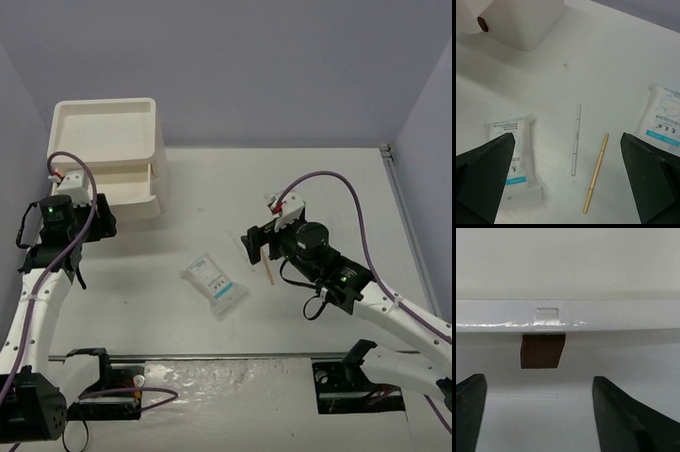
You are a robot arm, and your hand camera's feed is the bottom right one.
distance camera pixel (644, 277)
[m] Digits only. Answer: 0.202
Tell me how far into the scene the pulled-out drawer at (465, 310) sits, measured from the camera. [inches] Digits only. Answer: 4.4
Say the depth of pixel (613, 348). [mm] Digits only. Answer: 357
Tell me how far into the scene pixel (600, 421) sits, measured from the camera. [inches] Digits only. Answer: 5.0
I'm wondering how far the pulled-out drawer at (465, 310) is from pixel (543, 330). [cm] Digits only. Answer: 3.2
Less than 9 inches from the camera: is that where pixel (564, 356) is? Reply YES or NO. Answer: NO
